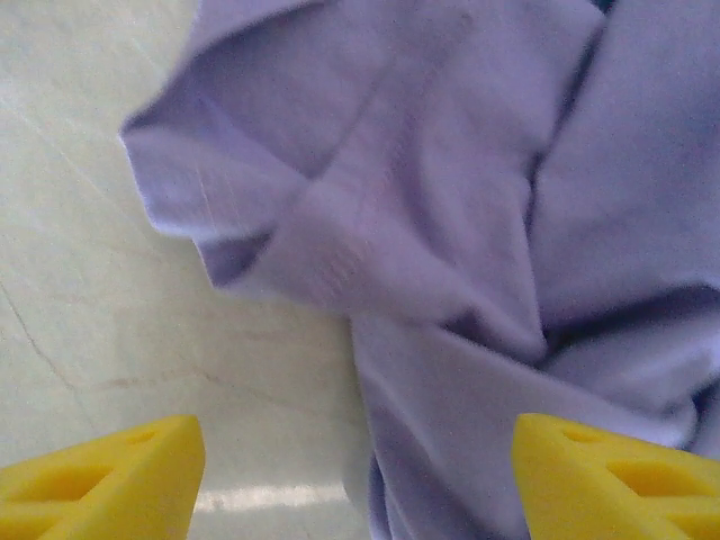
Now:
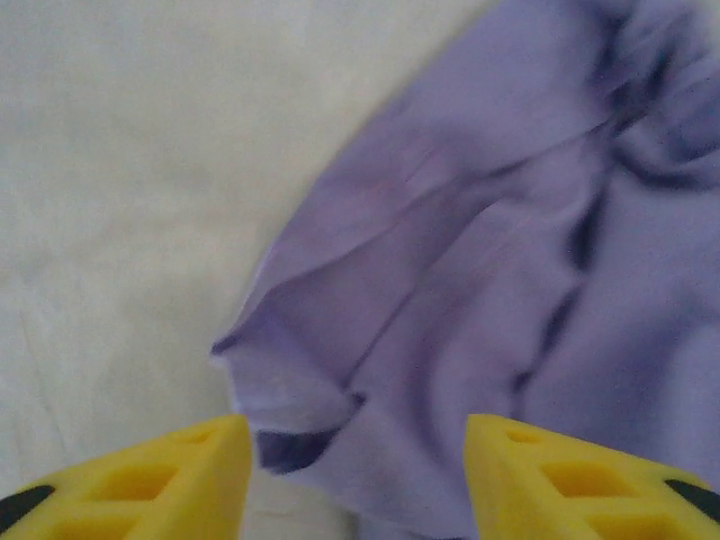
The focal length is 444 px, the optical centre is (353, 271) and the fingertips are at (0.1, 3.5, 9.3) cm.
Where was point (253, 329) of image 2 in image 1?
[177, 106]
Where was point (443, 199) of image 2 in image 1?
out of view
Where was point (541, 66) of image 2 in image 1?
out of view
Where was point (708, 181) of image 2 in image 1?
out of view
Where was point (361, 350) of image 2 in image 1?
[333, 140]
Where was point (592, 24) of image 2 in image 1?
out of view
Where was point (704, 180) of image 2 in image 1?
out of view
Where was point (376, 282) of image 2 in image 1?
[342, 56]
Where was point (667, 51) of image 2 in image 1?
out of view
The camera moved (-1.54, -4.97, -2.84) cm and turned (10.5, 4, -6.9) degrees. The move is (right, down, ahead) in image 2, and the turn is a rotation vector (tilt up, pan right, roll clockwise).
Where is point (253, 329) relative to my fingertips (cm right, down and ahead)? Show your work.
Same point in image 1: (177, 106)
Lens distortion: small
With the camera's turn undone = (177, 106) rotated by (-10.5, -4, 6.9) degrees = (167, 169)
Disparity in y = 169 - 329 = -160 px
Pixels from centre = 169 - 271 = -102 px
Depth = (focal length · move down - pixels from centre · move ahead) / disparity = (444 · (-4.97) - (-102) · (-2.84)) / (-160) = (-2206.68 - 289.68) / (-160) = -2496.36 / (-160) = 15.6 cm
Right of the camera = (x - centre x) · depth / focal length = (253 - 353) · 15.6 / 444 = -3.5 cm
Down from the camera = (y - centre y) · depth / focal length = (329 - 271) · 15.6 / 444 = 2.0 cm
From the fingertips = (right, down, depth) - fingertips = (-3.5, 2.0, 15.6) - (0.1, 3.5, 9.3) = (-3.6, -1.5, 6.3) cm
Is that point where the fingertips would close? no
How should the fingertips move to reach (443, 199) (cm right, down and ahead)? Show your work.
Same point in image 1: out of view, so can't triangulate
Depth by eye ≈ 20.2 cm
Right of the camera = (x - centre x) · depth / focal length = (443 - 353) · 20.2 / 444 = 4.1 cm
Down from the camera = (y - centre y) · depth / focal length = (199 - 271) · 20.2 / 444 = -3.3 cm
From the fingertips = (right, down, depth) - fingertips = (4.1, -3.3, 20.2) - (0.1, 3.5, 9.3) = (4.0, -6.8, 10.9) cm
Is that point where the fingertips would close? no
